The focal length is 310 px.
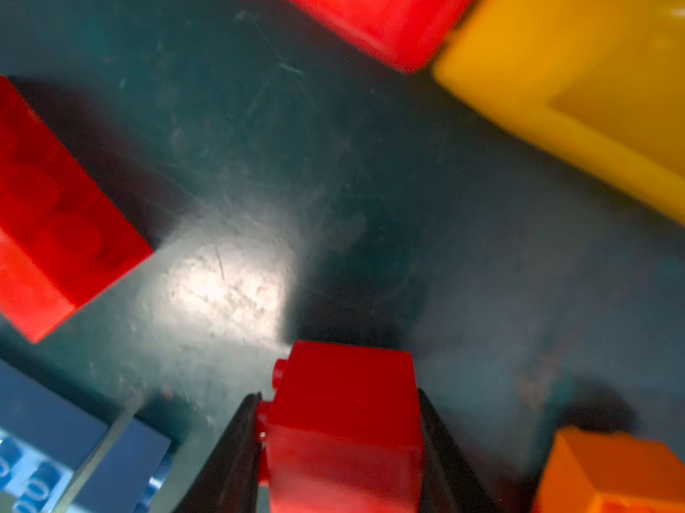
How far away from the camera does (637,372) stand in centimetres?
11.0

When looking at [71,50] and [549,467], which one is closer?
[71,50]

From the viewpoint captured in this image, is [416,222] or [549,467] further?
[549,467]

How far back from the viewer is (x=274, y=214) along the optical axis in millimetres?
94

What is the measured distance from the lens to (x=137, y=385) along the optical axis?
12.4cm

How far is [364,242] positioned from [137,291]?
0.081 meters

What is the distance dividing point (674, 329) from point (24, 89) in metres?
0.204

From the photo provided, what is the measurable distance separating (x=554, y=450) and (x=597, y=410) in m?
0.019

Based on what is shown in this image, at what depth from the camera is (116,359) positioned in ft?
0.392

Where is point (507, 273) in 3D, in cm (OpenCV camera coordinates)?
(4.9, 0.4, 9.8)

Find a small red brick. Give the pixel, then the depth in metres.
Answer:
(343, 433), 0.074 metres

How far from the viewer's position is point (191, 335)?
113mm

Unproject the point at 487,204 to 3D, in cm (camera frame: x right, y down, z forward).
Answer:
(4.0, -1.4, 9.1)

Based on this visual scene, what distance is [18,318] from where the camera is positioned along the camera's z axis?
0.073m

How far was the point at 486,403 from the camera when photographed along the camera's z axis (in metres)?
0.118

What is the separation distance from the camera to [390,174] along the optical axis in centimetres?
8.8

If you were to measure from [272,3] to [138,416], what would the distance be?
150 millimetres
